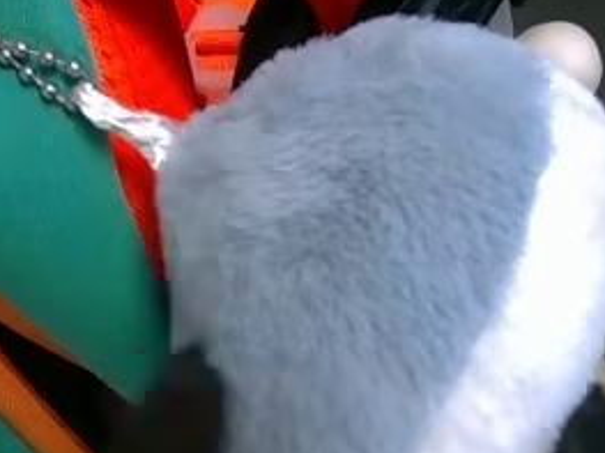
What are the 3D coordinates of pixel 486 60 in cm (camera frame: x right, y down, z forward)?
(2.1, -1.9, 10.8)

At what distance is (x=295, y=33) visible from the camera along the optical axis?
0.537 ft

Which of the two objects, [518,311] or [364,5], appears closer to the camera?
[518,311]

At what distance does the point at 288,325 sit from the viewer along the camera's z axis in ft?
0.328

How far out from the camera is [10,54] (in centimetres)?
12.8

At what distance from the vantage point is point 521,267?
95mm

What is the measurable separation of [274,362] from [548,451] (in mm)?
31

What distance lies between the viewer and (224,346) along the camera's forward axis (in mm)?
104

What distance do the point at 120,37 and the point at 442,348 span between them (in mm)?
81

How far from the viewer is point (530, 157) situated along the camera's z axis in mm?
100

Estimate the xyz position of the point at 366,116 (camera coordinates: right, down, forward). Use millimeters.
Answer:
(7, -13, 107)

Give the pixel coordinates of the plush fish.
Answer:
(387, 320)

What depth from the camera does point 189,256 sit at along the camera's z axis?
0.109 meters

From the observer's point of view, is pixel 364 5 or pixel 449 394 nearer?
pixel 449 394

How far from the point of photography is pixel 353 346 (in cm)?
9.6
